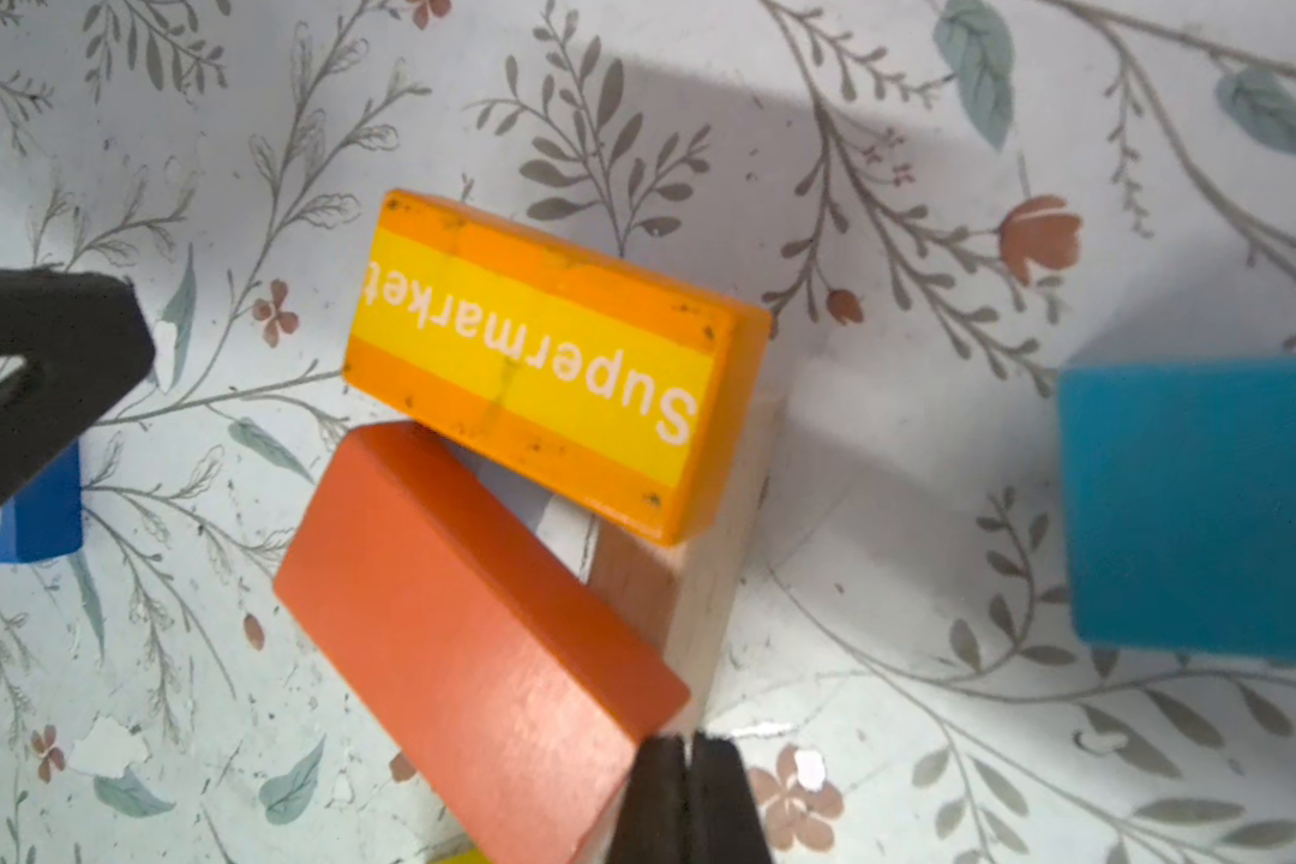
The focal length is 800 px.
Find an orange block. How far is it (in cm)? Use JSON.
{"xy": [510, 684], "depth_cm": 10.3}
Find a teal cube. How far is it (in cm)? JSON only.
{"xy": [1215, 459], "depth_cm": 8.5}
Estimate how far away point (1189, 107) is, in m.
0.112
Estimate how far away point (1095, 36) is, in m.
0.117
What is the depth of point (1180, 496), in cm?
8.7
